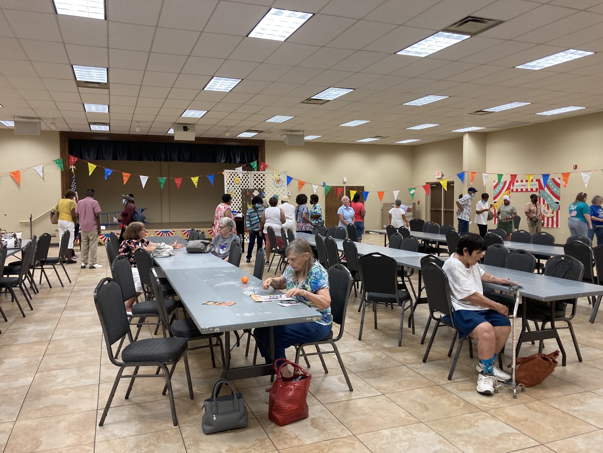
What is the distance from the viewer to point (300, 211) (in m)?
8.98

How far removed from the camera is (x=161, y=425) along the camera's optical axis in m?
2.66

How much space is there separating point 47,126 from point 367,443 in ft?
36.2

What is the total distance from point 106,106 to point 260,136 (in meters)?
5.01

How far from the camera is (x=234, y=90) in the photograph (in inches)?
297

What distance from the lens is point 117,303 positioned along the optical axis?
285 cm

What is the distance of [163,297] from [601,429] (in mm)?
2765

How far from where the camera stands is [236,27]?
4797mm

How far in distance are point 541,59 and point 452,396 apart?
5006 mm

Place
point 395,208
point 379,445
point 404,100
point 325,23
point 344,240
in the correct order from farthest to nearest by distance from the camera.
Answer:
point 395,208 > point 404,100 > point 344,240 > point 325,23 > point 379,445

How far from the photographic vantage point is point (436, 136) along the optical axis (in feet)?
44.1

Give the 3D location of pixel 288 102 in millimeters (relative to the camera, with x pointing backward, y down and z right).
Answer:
(-8508, -2317, -240)

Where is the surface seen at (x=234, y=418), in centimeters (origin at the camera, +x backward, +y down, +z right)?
(-256, 108, -38)

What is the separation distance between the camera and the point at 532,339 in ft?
11.2

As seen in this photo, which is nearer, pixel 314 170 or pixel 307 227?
pixel 307 227

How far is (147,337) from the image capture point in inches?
175

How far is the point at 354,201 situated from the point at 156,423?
8.55m

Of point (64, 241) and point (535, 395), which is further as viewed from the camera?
point (64, 241)

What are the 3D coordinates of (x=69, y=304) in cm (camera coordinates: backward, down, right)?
(-569, 98, -290)

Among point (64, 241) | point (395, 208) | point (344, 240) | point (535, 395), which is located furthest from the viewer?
point (395, 208)

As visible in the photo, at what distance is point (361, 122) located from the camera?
1082 cm

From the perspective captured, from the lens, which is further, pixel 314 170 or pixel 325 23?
pixel 314 170

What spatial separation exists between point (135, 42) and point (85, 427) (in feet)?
13.6
